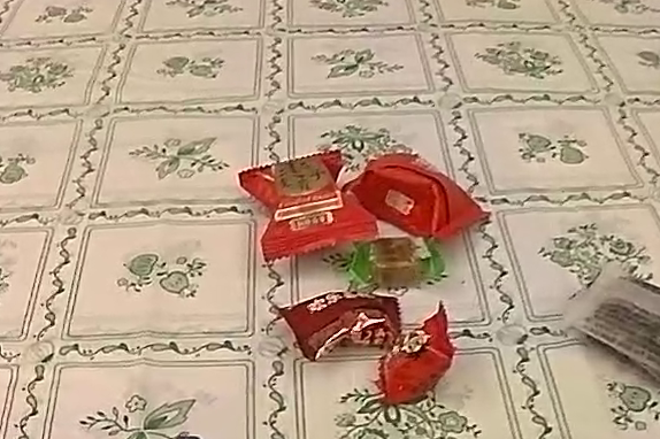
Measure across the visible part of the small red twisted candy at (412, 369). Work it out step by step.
True size ≈ 3.7 cm
Edges: (381, 400), (450, 332)
Apparent size = sqrt((450 - 381)^2 + (400 - 332)^2) = 97 px
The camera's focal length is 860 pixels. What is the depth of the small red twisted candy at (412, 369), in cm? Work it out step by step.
Distance from the camera = focal length * true size / apparent size = 860 * 3.7 / 97 = 32.8 cm
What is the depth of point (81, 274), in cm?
36.4
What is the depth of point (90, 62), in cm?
49.0
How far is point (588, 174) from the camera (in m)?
0.45
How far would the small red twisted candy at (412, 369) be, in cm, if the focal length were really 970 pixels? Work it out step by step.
Distance from the camera = focal length * true size / apparent size = 970 * 3.7 / 97 = 37.0 cm
